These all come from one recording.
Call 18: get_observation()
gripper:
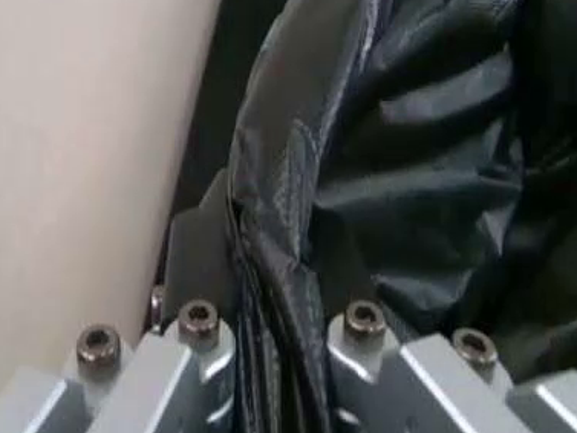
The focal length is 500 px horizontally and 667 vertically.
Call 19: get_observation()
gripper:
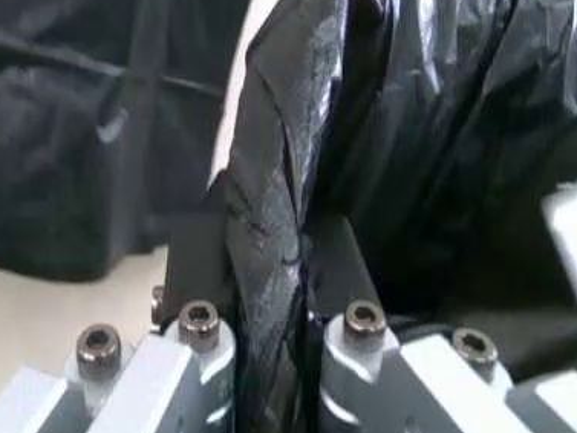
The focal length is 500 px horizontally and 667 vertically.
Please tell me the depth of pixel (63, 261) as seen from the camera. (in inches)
~14.9 inches
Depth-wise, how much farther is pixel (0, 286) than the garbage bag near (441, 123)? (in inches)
~11.6 inches
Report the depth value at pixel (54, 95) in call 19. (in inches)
~13.9 inches
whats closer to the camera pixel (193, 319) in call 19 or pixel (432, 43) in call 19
Pixel (193, 319) in call 19
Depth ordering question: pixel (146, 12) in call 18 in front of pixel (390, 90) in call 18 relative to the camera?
No
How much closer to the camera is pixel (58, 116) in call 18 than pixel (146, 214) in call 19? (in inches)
5.8 inches
